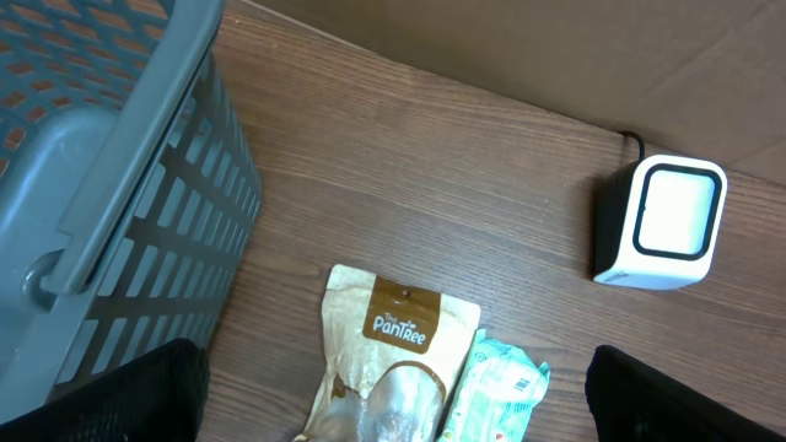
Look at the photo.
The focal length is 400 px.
Prompt: Seen from the camera, does the grey basket seen at (132,190) appear closer or farther than the teal pack?
Response: Closer.

Prompt: gripper needs to line up with the grey basket seen at (132,190). which way should it move sideways, left or right?
Response: Left.

Prompt: Which direction in the image, down or up, should the grey basket seen at (132,190) be moved toward the PanTree snack bag seen at (399,327)?
Response: Down.

Prompt: When the teal pack is moved to the grey basket seen at (132,190), does it go right or left in the photo?
Response: Left.

Prompt: Which direction on screen, down or up, brings the teal pack to the grey basket seen at (132,190)?
Response: Up.

Prompt: Determine if the grey basket seen at (132,190) sits right or left of the PanTree snack bag seen at (399,327) in the picture.
Response: Left.

